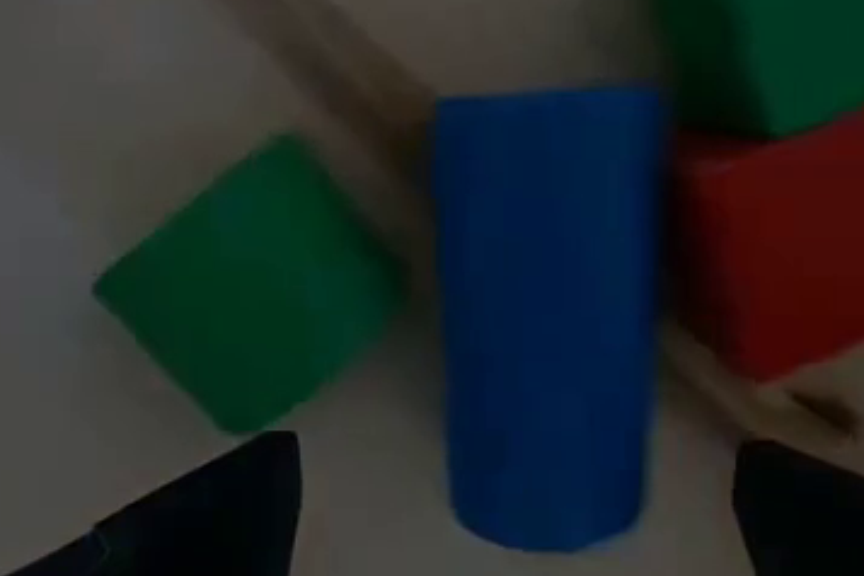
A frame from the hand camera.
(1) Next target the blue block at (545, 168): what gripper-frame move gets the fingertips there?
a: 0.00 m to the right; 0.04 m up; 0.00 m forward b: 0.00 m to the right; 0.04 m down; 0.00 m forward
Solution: a
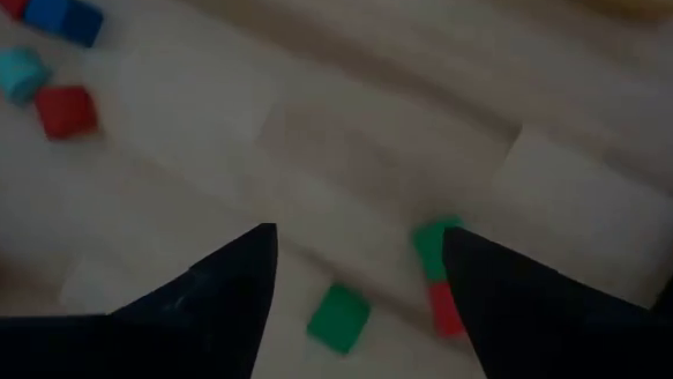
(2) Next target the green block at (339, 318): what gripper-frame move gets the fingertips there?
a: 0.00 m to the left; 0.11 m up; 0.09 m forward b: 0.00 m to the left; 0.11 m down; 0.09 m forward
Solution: b
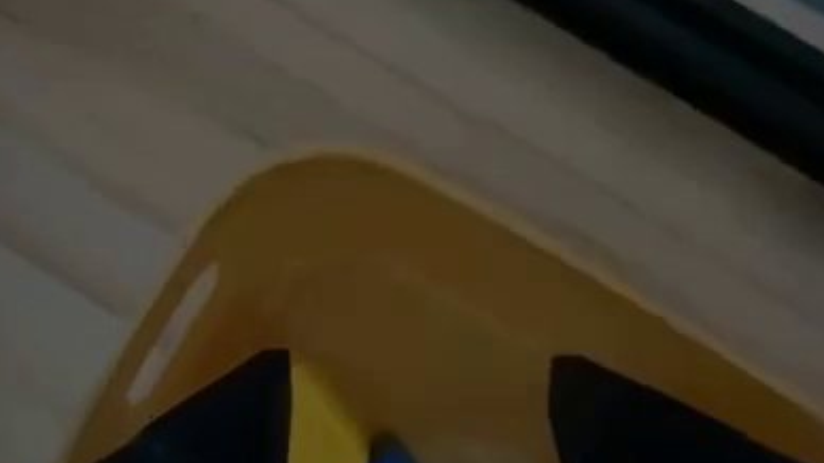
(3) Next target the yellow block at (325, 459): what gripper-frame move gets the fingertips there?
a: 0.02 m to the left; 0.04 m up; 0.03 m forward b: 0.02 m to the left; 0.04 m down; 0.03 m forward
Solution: b
